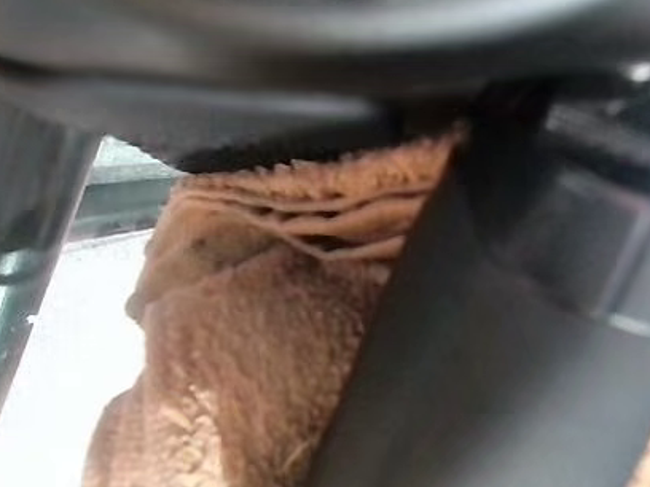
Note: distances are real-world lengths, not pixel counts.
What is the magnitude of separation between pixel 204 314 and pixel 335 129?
34 mm

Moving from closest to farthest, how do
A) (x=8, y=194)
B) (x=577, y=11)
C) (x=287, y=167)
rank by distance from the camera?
(x=577, y=11)
(x=287, y=167)
(x=8, y=194)

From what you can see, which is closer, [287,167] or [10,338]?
[287,167]

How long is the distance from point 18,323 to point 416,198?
224 millimetres

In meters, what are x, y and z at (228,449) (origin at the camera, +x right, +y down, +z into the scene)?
(-0.015, 0.032, 0.073)

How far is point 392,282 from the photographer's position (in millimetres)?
67

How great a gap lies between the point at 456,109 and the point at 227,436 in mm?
58

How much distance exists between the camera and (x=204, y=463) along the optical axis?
0.07 meters

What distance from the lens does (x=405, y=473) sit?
6.1cm

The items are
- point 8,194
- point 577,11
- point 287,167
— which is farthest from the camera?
point 8,194

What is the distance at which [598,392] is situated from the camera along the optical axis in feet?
0.18

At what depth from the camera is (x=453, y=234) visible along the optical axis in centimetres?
6.1

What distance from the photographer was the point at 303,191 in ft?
0.24

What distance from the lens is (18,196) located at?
213 millimetres

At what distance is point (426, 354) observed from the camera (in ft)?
0.20

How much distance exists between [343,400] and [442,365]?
1.8 cm

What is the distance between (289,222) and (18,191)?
0.613ft

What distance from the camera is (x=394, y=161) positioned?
2.86 inches

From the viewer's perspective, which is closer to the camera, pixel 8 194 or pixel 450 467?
pixel 450 467

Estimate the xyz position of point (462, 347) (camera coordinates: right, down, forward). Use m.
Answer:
(0.017, 0.013, 0.059)

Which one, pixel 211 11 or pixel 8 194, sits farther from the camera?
pixel 8 194

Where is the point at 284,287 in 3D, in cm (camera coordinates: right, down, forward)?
(-0.6, 0.7, 7.5)
